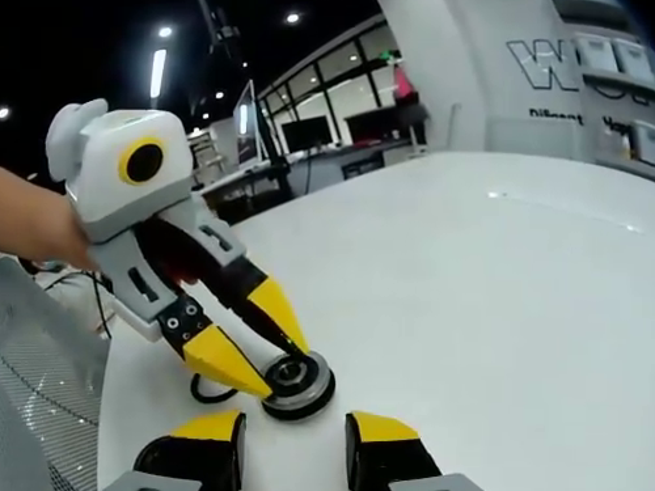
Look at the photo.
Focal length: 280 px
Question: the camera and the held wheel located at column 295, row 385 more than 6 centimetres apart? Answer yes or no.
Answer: yes

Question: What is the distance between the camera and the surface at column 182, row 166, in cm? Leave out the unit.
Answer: 13.7

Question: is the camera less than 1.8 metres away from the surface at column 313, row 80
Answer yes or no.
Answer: no

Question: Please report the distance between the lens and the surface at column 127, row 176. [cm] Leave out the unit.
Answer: 10.7

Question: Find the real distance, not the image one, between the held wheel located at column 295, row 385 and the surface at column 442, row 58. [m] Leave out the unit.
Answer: 2.440

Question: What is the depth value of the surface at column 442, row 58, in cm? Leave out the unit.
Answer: 171.2

